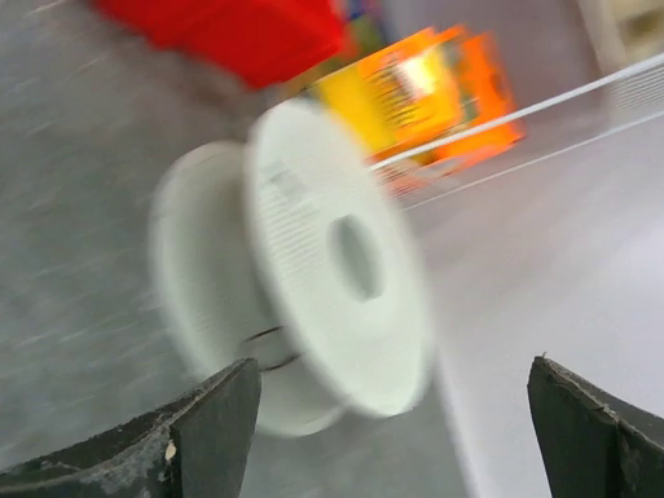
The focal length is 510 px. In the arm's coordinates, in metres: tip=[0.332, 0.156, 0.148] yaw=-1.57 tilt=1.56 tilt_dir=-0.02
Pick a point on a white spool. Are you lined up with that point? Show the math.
White spool: at (332, 300)
Where the gripper would land if lowered vertically: (80, 455)
Gap right in the picture ≈ 0.059 m
Gap up in the picture ≈ 0.094 m
Picture right, in the arm's axes = (cos(yaw), sin(yaw)) = (cos(-1.57), sin(-1.57)) = (0.001, -1.000)
Picture up, in the arm's axes = (-sin(yaw), cos(yaw)) = (1.000, 0.001)
Move = gap right × picture right + gap up × picture up = 0.059 × (0.001, -1.000) + 0.094 × (1.000, 0.001) = (0.094, -0.059) m
Target = tip + move = (0.332, 0.156) + (0.094, -0.059) = (0.426, 0.097) m
Distance to move = √(0.094² + (-0.059)²) = 0.111 m
Lined up (within 0.02 m)? 0.111 ≥ 0.02, so no
